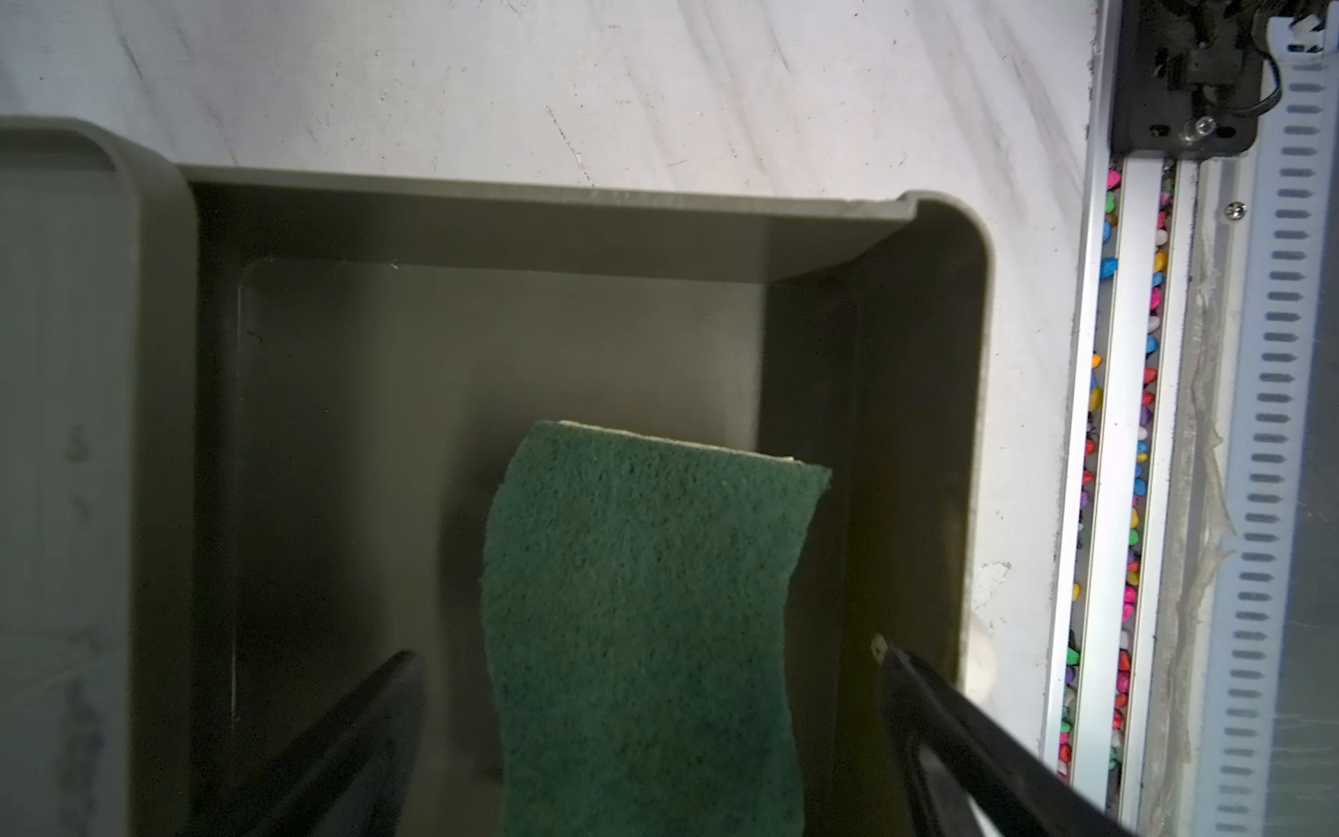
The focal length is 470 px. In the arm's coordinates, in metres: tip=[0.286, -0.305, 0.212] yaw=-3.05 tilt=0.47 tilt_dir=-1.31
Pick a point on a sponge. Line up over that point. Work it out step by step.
Sponge: at (644, 542)
Spot straight below the gripper: (660, 667)
Gap right in the picture: about -0.004 m
Gap up in the picture: about 0.024 m
Picture right, in the arm's axes = (cos(yaw), sin(yaw)) = (cos(-3.05), sin(-3.05)) = (-0.996, -0.091)
Picture up, in the arm's axes = (-sin(yaw), cos(yaw)) = (0.091, -0.996)
Move = gap right * picture right + gap up * picture up = -0.004 * (-0.996, -0.091) + 0.024 * (0.091, -0.996) = (0.006, -0.024) m
Target = tip + move = (0.286, -0.305) + (0.006, -0.024) = (0.292, -0.329) m
Distance to move = sqrt(0.006^2 + (-0.024)^2) = 0.025 m
Lined up already (within 0.02 m)? 0.025 >= 0.02, so no
